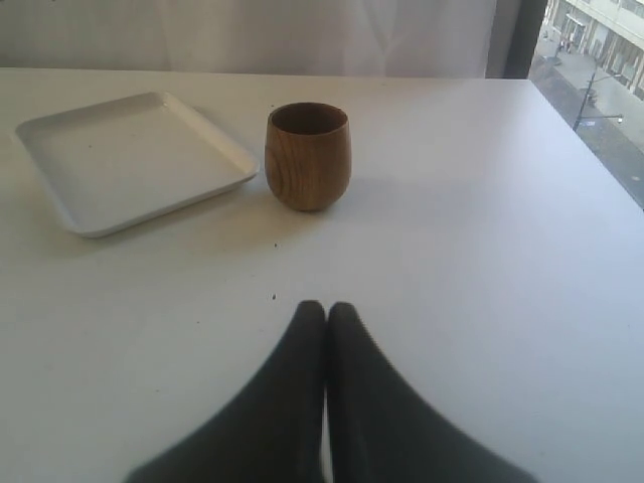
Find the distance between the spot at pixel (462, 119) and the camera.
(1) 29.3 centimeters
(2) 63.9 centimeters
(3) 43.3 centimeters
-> 2
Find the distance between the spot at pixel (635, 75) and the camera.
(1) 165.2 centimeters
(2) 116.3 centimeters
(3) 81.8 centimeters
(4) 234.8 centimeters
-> 3
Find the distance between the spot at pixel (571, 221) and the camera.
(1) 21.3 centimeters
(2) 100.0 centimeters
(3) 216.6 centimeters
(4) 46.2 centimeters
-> 4
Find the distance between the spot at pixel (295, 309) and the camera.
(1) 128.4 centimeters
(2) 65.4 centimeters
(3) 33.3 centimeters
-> 3
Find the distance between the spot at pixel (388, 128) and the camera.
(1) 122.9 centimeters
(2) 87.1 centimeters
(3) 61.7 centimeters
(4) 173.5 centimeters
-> 3
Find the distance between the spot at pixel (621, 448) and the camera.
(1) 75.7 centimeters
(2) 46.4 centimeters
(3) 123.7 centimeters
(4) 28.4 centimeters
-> 4
